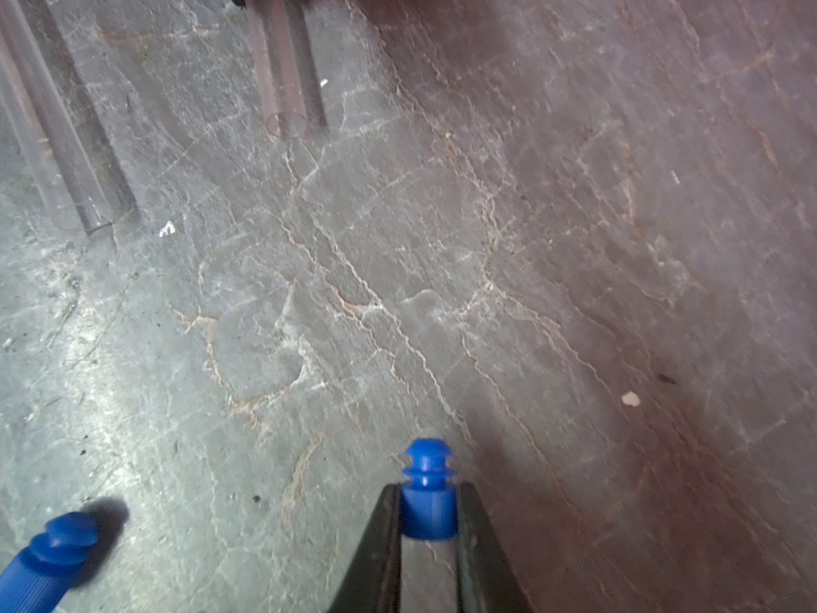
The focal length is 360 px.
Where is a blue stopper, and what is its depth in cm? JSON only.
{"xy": [27, 592], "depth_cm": 9.5}
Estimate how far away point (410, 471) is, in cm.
9.4
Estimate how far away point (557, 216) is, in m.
0.16
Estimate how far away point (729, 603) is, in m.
0.14
